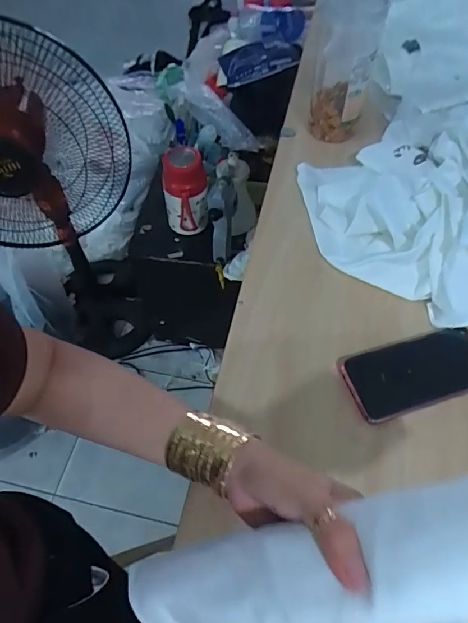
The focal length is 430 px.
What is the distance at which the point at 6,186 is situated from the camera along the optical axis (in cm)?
77.6

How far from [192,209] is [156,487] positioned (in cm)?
75.0

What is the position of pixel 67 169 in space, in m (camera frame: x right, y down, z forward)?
(-0.365, -0.312, 0.945)

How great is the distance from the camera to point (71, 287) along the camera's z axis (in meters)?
1.436

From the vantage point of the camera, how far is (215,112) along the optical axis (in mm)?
994

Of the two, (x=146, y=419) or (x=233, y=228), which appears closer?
(x=146, y=419)

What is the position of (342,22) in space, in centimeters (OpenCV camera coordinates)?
(14.8, -39.4, 58.7)

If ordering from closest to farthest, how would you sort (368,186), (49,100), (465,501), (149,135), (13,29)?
1. (465,501)
2. (368,186)
3. (13,29)
4. (49,100)
5. (149,135)

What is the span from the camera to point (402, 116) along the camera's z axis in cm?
72.4

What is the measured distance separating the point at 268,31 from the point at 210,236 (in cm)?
60.0

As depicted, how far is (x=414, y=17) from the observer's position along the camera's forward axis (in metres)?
0.754

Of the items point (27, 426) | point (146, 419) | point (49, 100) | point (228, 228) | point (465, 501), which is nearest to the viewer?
point (465, 501)

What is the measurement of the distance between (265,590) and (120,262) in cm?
142.3

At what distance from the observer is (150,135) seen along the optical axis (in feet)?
4.602

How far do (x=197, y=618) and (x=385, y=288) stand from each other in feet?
1.338

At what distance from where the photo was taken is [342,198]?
23.41 inches

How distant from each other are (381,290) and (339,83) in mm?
357

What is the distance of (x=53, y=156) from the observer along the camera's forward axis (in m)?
0.918

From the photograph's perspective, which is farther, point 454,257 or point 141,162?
point 141,162

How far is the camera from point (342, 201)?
1.939 feet

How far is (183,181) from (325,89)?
0.352 m

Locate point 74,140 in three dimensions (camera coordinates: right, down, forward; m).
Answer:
(-0.321, -0.345, 0.869)
